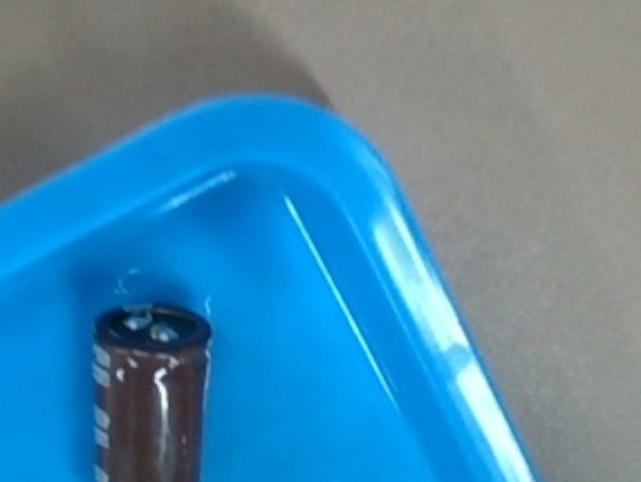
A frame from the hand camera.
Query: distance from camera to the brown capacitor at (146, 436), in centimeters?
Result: The camera is 20.8cm from the brown capacitor at (146, 436).
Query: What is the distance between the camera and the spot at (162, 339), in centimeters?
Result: I'd estimate 20.7cm.
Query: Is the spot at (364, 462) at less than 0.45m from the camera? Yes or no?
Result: Yes.
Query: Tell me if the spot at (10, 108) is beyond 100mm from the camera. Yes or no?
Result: Yes.
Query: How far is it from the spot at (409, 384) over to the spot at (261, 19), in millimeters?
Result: ~101mm
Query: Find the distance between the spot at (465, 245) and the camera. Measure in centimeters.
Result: I'd say 23.4cm.
